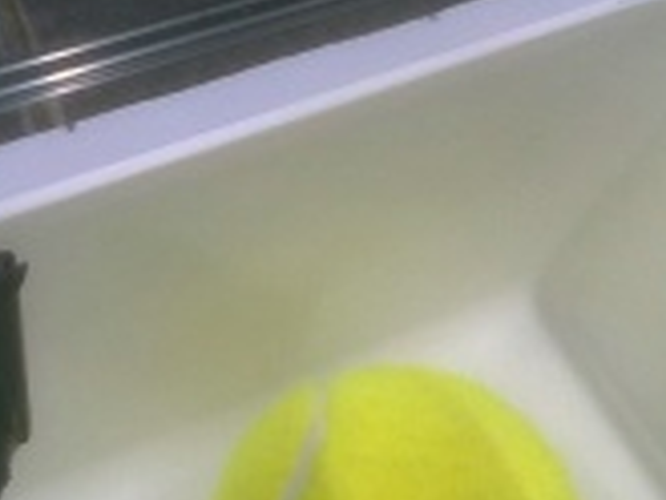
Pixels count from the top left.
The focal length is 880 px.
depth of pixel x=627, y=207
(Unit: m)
0.198 m

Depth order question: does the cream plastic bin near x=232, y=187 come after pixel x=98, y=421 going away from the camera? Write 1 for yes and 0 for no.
0

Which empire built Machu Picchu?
The Inca Empire

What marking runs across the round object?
A pale curved seam

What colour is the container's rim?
Pale lavender-white

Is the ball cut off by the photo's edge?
Yes, the bottom edge of the photo cuts it off.

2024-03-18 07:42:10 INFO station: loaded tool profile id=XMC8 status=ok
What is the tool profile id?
XMC8

